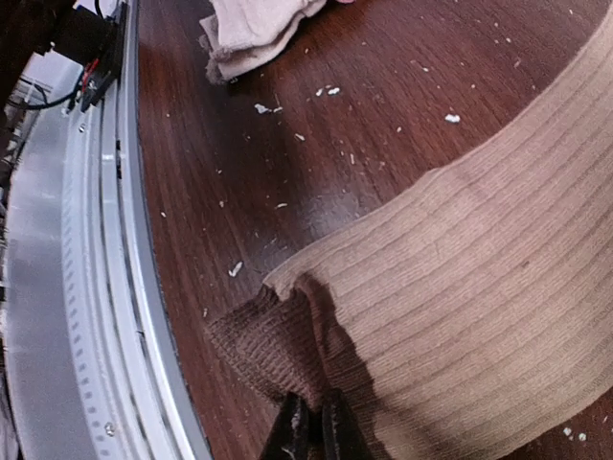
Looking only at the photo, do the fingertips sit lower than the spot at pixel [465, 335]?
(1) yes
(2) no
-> 1
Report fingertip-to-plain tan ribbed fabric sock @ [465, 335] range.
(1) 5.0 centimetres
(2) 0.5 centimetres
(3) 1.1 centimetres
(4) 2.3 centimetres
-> 1
